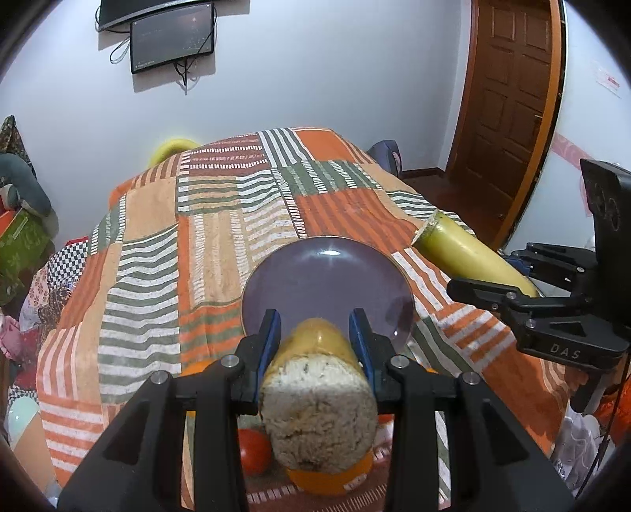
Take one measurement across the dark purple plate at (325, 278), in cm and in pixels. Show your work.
Real size ≈ 19.5 cm
Edge pixels: (246, 282), (412, 296)
Size in the image = √((412 - 246)² + (296 - 282)²) = 167 px
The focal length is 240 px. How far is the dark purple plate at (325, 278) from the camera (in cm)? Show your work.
Distance = focal length · real size / size in the image = 240 · 19.5 / 167 = 28.0 cm
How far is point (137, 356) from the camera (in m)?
0.211
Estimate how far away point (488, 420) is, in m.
0.046
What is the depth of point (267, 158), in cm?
51.4
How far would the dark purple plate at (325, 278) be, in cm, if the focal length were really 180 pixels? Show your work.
Distance = focal length · real size / size in the image = 180 · 19.5 / 167 = 21.0 cm
